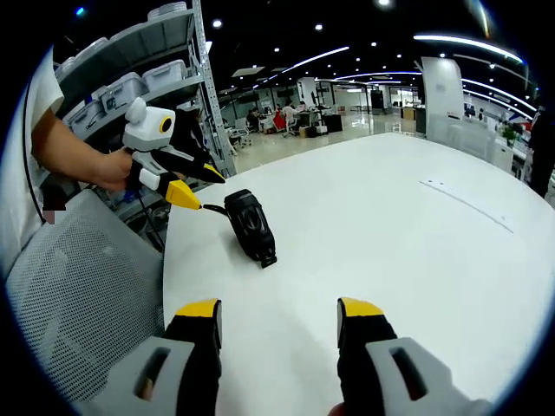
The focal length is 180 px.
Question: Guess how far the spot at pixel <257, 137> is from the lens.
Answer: 5183 millimeters.

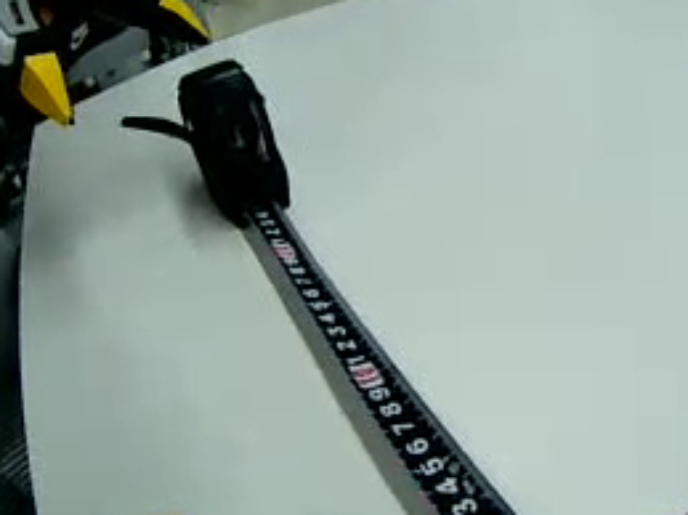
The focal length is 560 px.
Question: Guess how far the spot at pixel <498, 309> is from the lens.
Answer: 247 millimeters.

